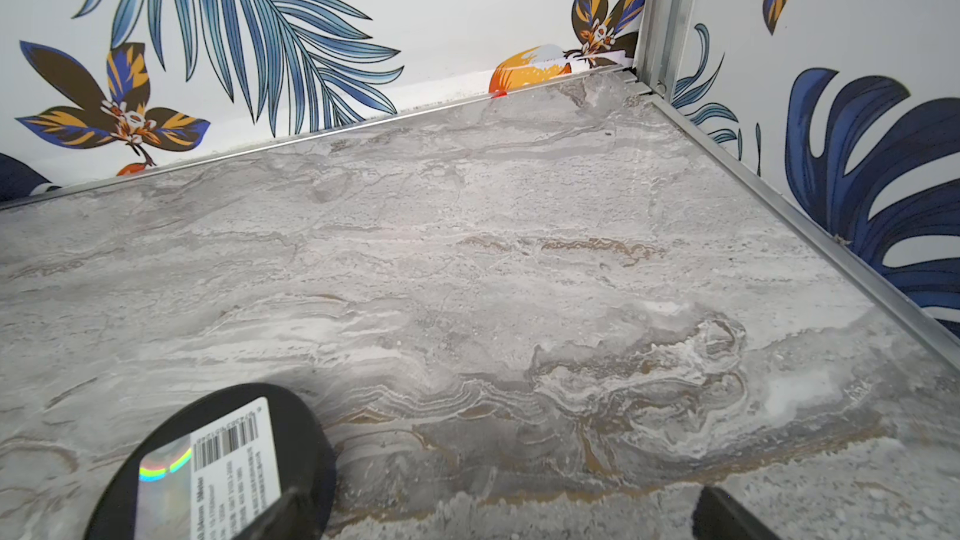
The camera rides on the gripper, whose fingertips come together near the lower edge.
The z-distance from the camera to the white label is 0.148 meters.
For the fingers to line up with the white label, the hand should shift 0.102 meters to the left.
